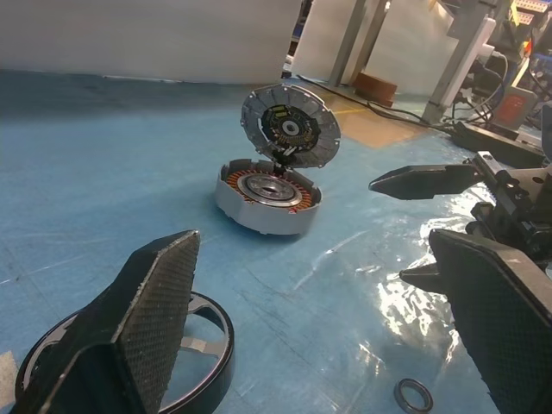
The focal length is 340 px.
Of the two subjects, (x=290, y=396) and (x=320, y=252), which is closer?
(x=290, y=396)

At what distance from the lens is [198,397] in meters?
0.126

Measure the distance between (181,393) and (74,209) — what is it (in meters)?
0.173

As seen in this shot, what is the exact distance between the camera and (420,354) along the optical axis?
218mm

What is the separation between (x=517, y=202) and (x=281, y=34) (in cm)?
81.3

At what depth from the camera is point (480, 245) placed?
0.081 meters

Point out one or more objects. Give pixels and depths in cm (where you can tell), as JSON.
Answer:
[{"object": "housing", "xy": [265, 195], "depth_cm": 28.5}, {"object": "lid", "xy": [288, 125], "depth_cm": 30.2}, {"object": "small dark ring", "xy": [414, 395]}, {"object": "rotor", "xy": [185, 362]}]

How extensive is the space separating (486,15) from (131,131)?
0.847m

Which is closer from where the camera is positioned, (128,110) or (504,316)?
(504,316)

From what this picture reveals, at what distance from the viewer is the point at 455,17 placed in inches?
32.72

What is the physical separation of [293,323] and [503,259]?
6.16 inches

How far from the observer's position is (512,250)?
0.075 metres

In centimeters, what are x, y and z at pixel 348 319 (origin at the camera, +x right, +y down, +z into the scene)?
(4.6, 7.4, 22.7)

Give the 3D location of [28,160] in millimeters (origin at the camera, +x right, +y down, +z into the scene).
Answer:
(-225, -44, 298)

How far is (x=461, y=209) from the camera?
456 mm

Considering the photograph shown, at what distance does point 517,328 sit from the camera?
0.218ft

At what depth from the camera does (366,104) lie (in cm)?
95.5
